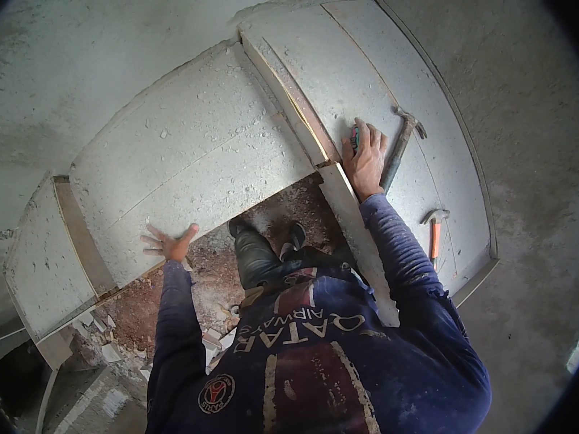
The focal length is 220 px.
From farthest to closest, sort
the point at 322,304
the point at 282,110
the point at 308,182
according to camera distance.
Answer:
the point at 308,182, the point at 282,110, the point at 322,304

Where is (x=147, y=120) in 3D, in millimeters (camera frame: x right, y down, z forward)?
(-439, -302, 538)

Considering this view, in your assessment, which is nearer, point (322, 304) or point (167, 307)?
point (322, 304)

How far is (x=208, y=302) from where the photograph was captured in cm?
141.0

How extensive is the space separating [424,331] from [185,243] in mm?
568

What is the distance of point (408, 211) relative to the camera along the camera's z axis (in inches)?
20.83

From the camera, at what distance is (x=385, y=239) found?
406 mm

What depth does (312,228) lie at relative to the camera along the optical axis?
1403mm

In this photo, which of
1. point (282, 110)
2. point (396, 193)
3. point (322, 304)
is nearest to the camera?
point (322, 304)

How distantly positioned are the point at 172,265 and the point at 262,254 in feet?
1.047

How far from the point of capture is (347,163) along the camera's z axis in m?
0.471

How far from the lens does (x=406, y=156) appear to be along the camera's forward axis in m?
0.512

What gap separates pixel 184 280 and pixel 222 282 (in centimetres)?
97.9

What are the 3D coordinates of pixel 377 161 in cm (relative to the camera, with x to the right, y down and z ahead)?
(19.0, -11.8, 44.2)

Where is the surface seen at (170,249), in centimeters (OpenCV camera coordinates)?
(-31.3, 8.8, 52.0)

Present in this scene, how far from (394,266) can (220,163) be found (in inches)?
19.68

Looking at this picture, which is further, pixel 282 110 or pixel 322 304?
pixel 282 110

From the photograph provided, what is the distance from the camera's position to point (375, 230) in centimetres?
44.0

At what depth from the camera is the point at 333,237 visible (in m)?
1.407

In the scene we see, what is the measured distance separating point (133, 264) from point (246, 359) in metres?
0.590

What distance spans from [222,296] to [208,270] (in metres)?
0.208

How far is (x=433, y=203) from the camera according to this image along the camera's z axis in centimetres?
53.6
